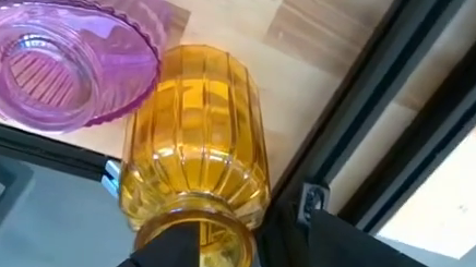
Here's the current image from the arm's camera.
Taking horizontal pixel position as a number rising toward the right, does the yellow vase at (192, 143) score higher than the pink vase at (52, 62)? Return JSON. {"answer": "yes"}
If you scatter-plot the objects' pixel coordinates on matplotlib's default y-up axes without inverting them, which of the pink vase at (52, 62) or the yellow vase at (192, 143) is plotted higher? Return JSON. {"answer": "the yellow vase"}
Scanning the photo from the right edge inward, does the yellow vase at (192, 143) show up earlier than the pink vase at (52, 62)? Return JSON. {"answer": "yes"}
Sweeping a ruler's edge bottom-to-top across the picture, which object does it meet first, the yellow vase at (192, 143) or the pink vase at (52, 62)? Return JSON. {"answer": "the yellow vase"}
